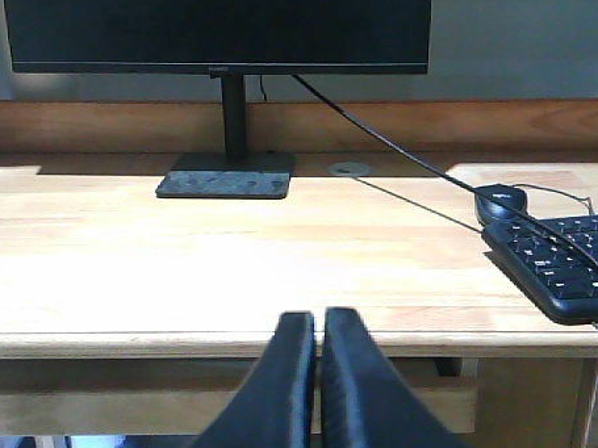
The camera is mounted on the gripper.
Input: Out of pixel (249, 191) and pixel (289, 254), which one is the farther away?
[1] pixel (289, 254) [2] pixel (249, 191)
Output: [2]
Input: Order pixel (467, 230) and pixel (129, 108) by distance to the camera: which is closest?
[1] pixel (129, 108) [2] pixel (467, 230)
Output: [2]
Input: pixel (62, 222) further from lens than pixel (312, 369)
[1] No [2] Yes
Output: [2]
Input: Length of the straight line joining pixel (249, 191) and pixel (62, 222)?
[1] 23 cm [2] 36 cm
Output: [1]
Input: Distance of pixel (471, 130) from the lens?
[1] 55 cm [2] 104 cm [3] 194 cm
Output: [2]
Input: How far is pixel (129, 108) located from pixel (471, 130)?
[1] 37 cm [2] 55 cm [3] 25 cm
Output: [2]
